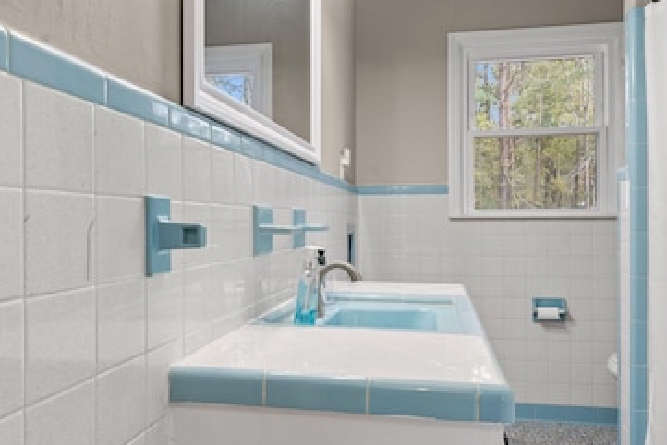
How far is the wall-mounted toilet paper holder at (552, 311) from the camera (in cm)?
288.7
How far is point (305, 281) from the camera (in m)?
1.450
